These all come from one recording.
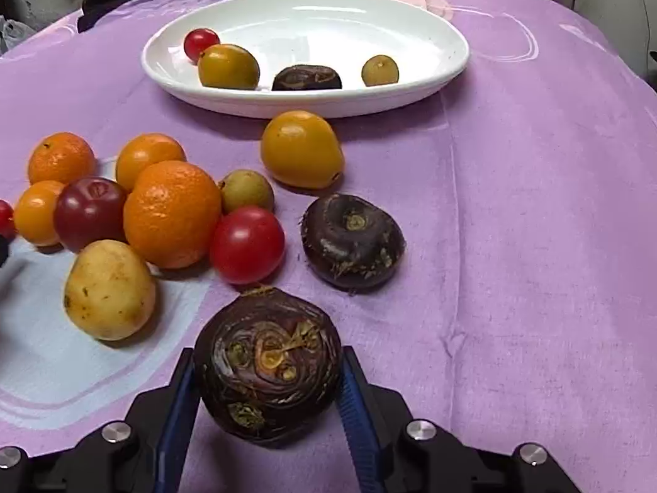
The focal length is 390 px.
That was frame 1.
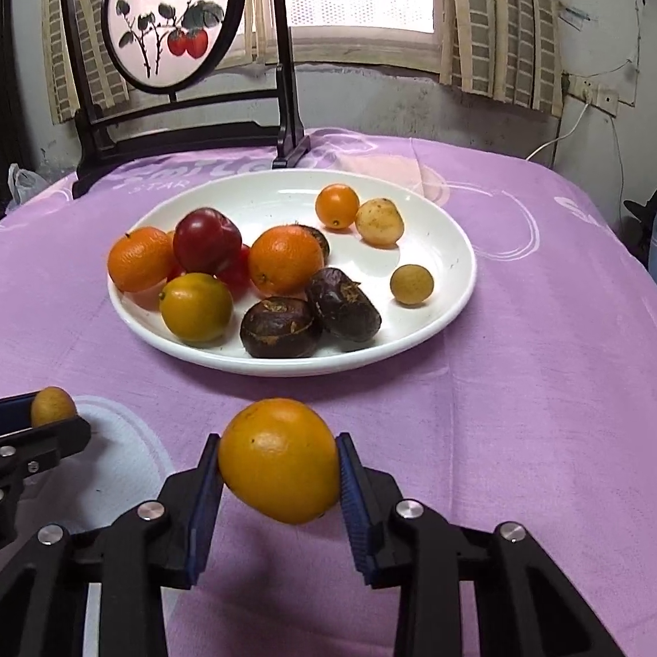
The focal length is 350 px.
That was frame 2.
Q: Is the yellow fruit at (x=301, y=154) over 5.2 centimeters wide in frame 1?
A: No.
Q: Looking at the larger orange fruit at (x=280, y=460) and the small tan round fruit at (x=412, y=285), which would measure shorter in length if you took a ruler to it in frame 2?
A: The small tan round fruit.
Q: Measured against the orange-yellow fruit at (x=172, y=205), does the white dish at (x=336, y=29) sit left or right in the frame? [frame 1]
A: Right.
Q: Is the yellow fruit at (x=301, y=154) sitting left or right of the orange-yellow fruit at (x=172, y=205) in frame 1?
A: Right.
